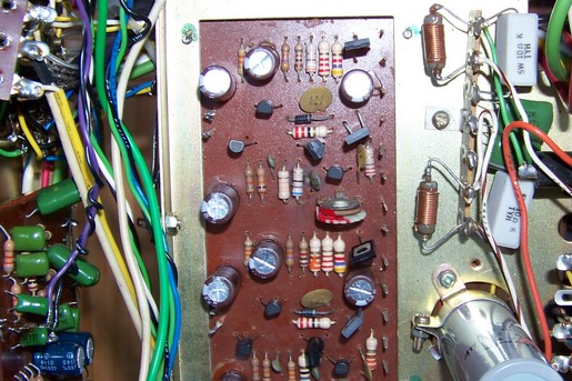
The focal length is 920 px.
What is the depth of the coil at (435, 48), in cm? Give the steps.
Opposite edges: (431, 9), (436, 79)
Physical size ≈ 2.1 cm
Apparent size = √((436 − 431)² + (79 − 9)²) = 70 px
Depth = focal length × physical size / apparent size = 920 × 2.1 / 70 = 27.6 cm
